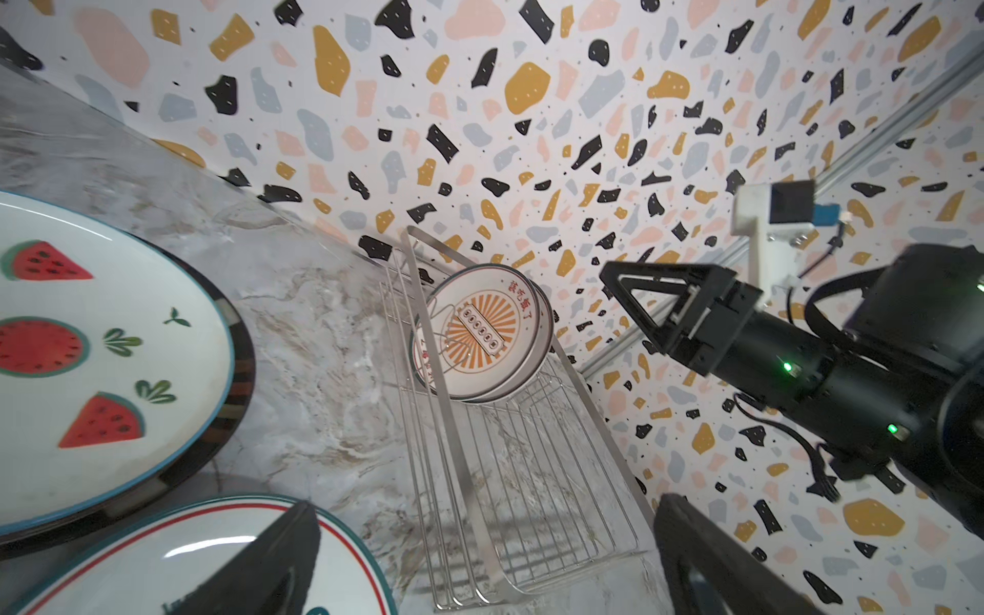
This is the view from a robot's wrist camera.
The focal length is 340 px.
distance left right from fingers to the dish rack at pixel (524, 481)? (in centimetres)
Answer: right 5.2
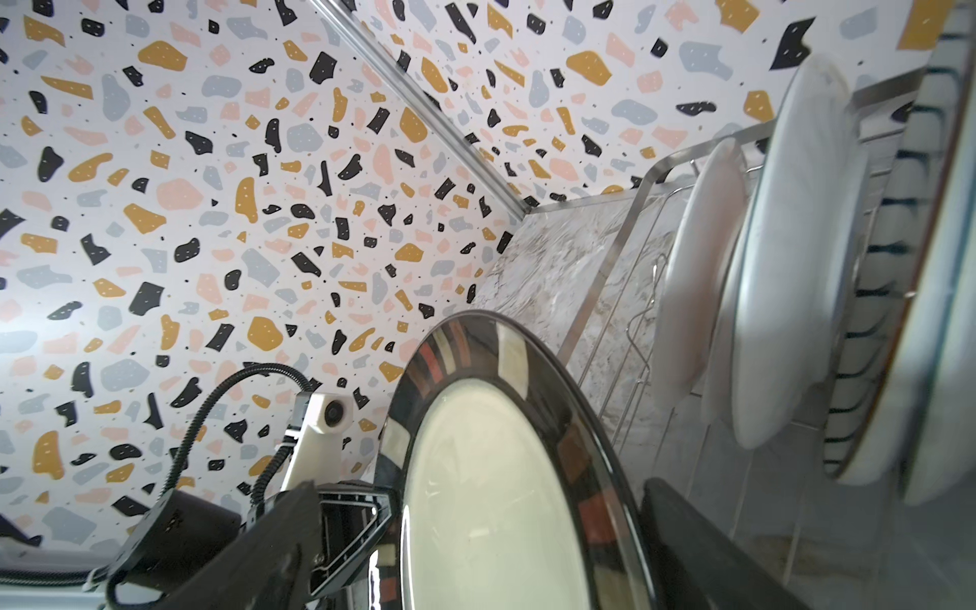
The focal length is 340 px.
distance left right from fingers to the dish rack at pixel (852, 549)? (in centimetres)
Answer: right 21.4
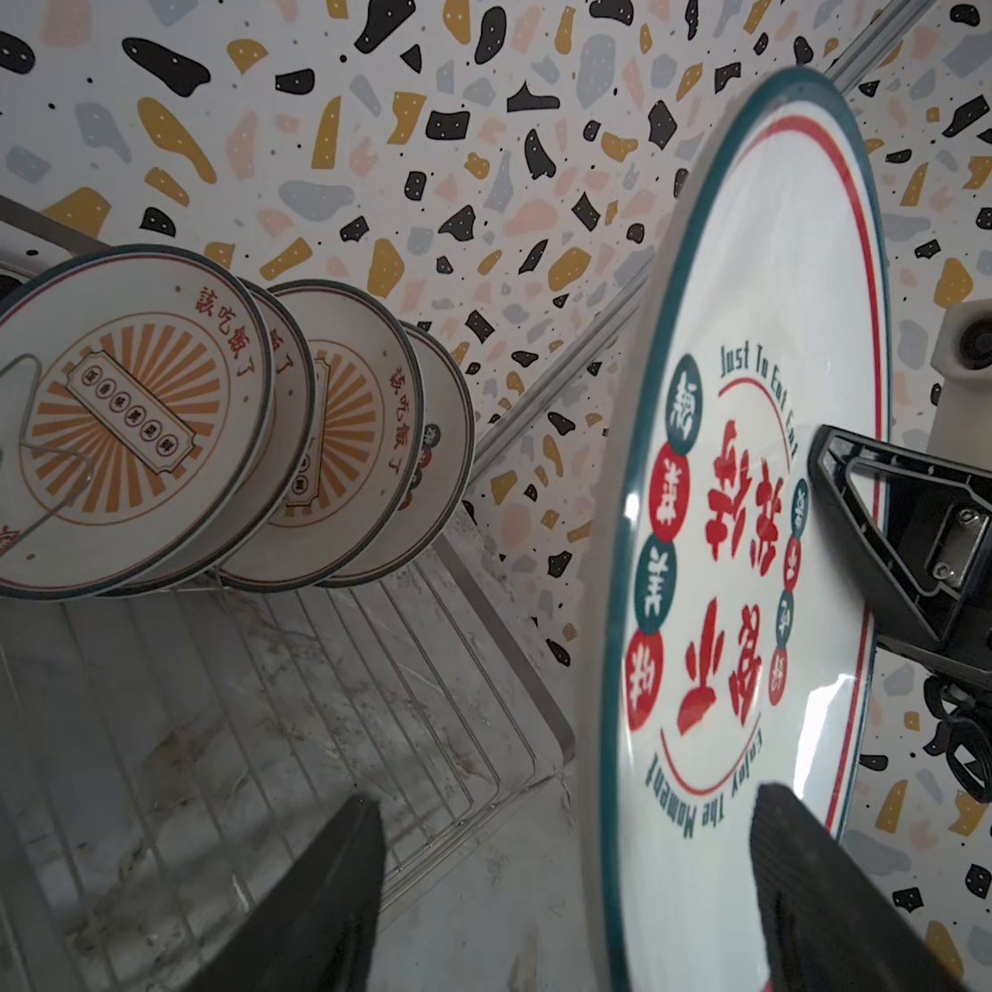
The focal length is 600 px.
distance left right from fingers to the plate at pixel (100, 367)? (in centimetres)
Answer: left 23.4
